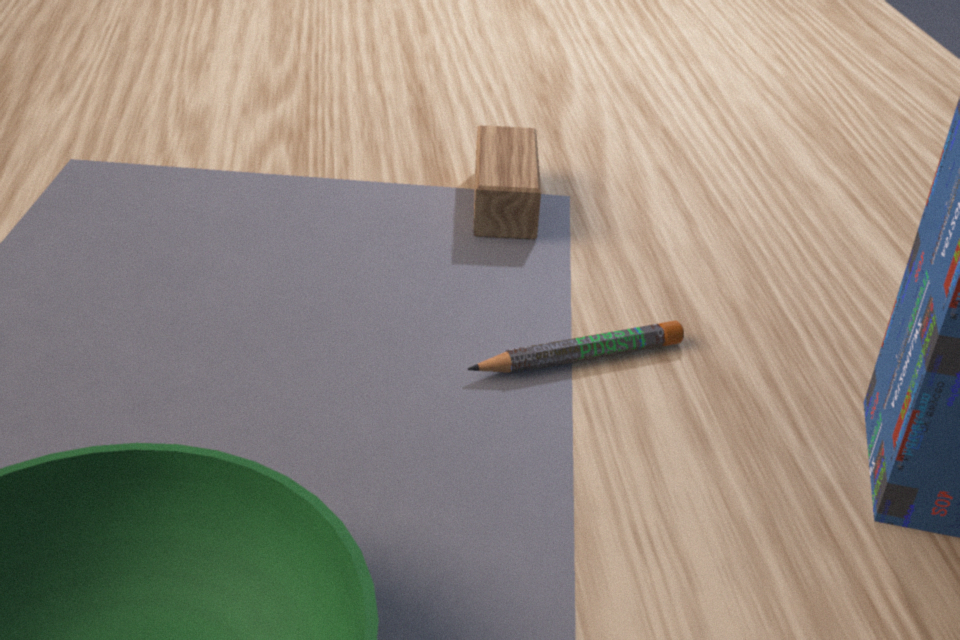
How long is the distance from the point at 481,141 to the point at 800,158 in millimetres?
183

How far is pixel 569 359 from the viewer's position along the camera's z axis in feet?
1.392

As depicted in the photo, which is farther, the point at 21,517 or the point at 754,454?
the point at 754,454

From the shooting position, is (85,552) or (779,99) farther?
(779,99)

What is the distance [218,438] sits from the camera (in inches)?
15.05

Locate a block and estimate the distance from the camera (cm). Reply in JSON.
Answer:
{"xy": [507, 183], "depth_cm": 49.4}

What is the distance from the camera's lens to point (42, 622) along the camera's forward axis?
307 millimetres

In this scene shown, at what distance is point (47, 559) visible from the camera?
0.314 metres

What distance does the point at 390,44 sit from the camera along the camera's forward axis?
2.304ft

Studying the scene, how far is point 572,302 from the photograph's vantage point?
465 millimetres

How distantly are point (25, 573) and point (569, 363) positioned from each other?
208 mm

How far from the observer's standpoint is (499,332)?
0.444 meters

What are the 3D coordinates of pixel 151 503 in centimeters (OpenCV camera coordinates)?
(-9.6, 5.3, 32.3)

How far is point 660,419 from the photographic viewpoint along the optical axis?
0.404m

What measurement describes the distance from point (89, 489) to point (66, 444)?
63 millimetres

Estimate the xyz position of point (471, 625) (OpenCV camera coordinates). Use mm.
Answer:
(-2, 88, 321)

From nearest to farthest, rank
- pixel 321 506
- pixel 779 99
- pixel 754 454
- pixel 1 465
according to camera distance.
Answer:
pixel 321 506
pixel 1 465
pixel 754 454
pixel 779 99

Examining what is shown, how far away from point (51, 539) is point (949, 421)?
26.8cm
